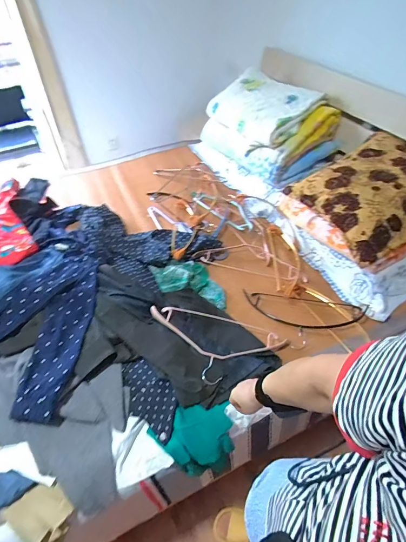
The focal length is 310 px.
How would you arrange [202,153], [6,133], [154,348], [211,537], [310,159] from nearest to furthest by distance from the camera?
[154,348]
[211,537]
[310,159]
[202,153]
[6,133]

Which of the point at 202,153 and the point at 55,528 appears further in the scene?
the point at 202,153

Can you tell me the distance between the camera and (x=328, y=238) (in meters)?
1.12

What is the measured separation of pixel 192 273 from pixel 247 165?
0.59m

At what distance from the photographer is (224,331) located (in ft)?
3.11

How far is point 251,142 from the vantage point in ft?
4.38

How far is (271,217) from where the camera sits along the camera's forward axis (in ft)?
4.35

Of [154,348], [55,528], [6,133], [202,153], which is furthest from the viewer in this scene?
[6,133]

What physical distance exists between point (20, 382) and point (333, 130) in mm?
1449

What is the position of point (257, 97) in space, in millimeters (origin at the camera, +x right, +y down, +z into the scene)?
(240, -776, 1411)

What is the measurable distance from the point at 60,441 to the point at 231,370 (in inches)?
18.58

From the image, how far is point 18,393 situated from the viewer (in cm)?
74.2

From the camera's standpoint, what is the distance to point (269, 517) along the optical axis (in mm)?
415

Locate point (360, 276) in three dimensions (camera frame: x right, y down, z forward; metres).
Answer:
(0.524, 0.021, 1.035)

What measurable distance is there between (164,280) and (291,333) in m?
0.47

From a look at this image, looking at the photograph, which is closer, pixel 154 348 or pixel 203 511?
pixel 154 348

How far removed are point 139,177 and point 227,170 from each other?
17.05 inches

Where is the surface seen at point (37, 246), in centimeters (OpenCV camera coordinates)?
(-61.4, -9.0, 111.7)

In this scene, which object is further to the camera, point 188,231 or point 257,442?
point 188,231

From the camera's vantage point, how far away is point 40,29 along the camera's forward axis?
158.5 cm

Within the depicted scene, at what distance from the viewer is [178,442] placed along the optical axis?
2.404ft

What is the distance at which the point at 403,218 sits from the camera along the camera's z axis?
39.13 inches

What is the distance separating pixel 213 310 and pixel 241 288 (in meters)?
0.15
